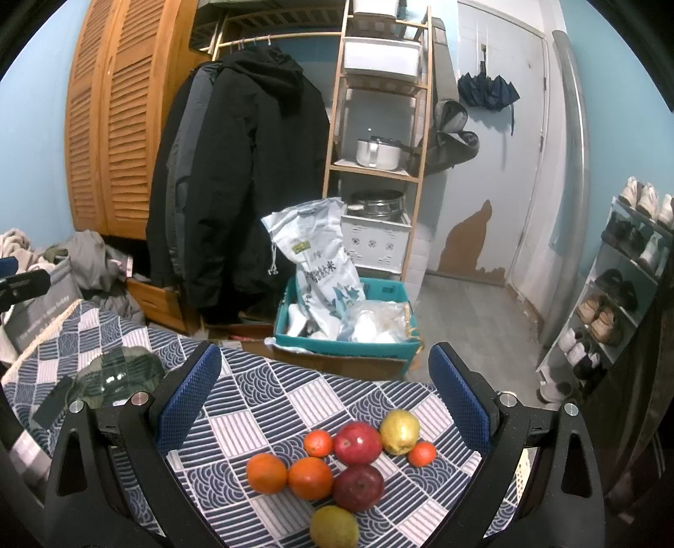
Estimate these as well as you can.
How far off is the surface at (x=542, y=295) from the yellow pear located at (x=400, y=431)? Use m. Approximately 1.590 m.
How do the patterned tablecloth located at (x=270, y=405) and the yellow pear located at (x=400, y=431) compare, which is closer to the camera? The yellow pear.
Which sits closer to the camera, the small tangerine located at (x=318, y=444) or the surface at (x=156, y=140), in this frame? The small tangerine located at (x=318, y=444).
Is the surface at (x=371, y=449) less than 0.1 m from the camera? No.
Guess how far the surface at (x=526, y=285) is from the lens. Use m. Approximately 1.395 m.
